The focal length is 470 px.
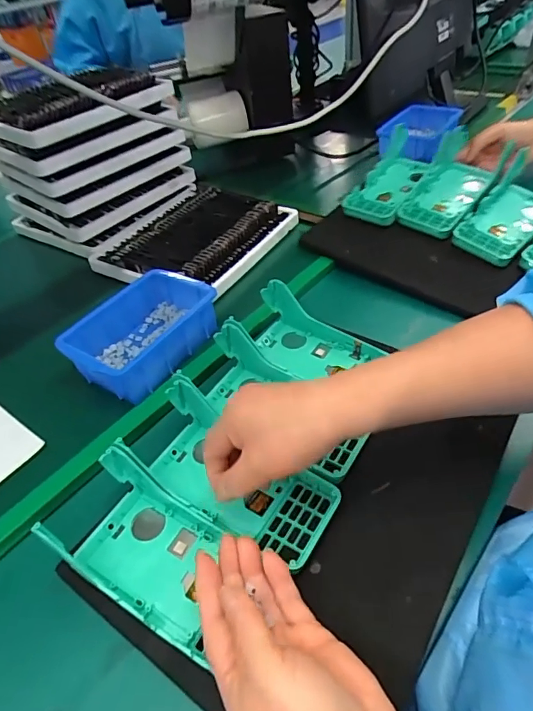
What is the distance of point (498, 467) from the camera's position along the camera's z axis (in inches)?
14.92

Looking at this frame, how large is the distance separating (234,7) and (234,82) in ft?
0.526

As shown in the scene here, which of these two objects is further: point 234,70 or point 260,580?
point 234,70

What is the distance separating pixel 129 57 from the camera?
1.175 metres

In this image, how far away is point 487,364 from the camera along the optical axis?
0.296 meters

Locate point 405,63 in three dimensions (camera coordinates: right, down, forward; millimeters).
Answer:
(224, -472, 751)

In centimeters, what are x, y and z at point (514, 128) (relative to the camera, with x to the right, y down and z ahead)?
(34.7, -31.7, 65.0)

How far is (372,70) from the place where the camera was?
26.96 inches

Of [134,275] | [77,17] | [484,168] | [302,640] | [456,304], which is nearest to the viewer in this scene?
[302,640]

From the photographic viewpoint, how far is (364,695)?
0.229m

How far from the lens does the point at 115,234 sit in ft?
2.232

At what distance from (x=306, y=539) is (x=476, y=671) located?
135 millimetres

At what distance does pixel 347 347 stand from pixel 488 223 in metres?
0.287

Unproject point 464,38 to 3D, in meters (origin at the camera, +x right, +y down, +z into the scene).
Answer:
(0.383, -0.615, 0.903)

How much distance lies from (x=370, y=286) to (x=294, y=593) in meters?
0.381

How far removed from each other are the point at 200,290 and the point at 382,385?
0.268 m

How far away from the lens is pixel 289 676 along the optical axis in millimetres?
226

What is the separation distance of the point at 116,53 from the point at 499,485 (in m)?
1.301

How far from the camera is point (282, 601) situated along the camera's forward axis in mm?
287

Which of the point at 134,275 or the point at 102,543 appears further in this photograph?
the point at 134,275

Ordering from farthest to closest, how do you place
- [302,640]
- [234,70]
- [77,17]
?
[77,17]
[234,70]
[302,640]

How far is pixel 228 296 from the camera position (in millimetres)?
570

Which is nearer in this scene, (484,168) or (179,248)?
(179,248)
